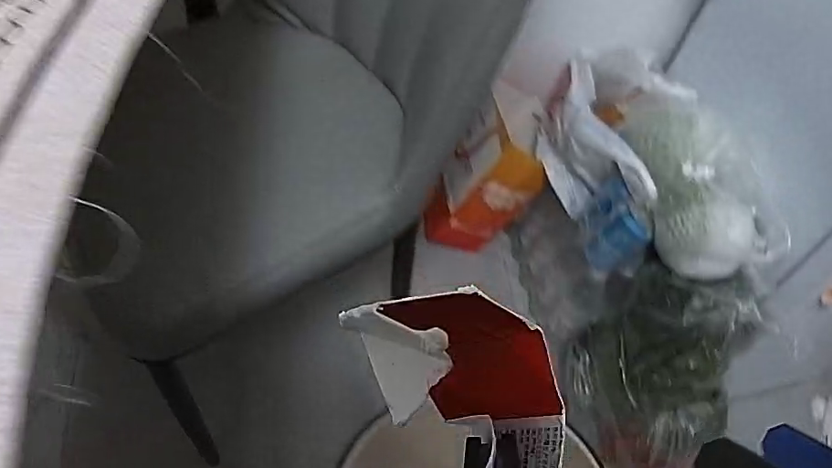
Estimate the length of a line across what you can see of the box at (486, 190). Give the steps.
True size: about 31.5 cm
Edge pixels: (454, 246), (538, 100)
Apparent size = sqrt((538 - 454)^2 + (246 - 100)^2) = 168 px
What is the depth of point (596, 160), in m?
0.81
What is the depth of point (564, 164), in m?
0.88
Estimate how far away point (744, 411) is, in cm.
107.8
